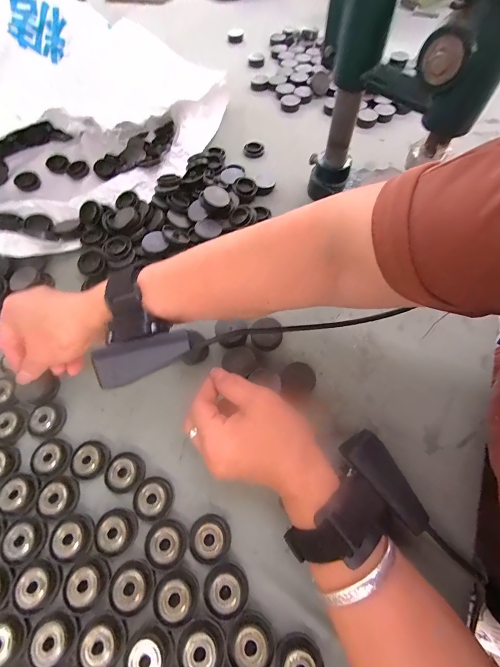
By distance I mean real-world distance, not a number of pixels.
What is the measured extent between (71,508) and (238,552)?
0.140 m

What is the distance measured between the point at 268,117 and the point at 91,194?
13.38 inches

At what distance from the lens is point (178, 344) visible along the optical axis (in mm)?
215

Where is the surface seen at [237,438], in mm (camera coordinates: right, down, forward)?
(-9, 72, 200)

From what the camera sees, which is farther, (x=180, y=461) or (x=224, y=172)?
(x=224, y=172)

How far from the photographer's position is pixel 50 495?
23.8 centimetres

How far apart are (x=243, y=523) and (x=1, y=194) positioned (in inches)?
20.20

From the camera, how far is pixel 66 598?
0.688 ft

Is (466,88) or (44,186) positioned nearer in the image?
(466,88)

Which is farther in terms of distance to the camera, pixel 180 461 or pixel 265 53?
pixel 265 53

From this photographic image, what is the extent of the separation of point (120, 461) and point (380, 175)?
0.439 metres

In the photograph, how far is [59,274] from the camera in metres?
0.348

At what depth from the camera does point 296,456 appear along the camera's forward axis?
203 millimetres

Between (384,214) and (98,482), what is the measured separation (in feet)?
0.962

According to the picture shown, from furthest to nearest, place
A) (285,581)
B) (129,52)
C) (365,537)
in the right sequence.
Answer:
(129,52) → (285,581) → (365,537)

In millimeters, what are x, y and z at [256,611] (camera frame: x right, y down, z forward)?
(5, 199, 208)

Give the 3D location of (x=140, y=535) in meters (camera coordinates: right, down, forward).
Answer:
(-0.087, 0.162, 0.232)

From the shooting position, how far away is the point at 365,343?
0.990 ft

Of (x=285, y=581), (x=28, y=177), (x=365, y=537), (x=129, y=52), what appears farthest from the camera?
(x=129, y=52)

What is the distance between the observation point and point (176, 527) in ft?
0.761

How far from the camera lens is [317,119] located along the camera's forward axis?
516mm

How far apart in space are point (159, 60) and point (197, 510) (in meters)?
0.639

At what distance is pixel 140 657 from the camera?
194 mm
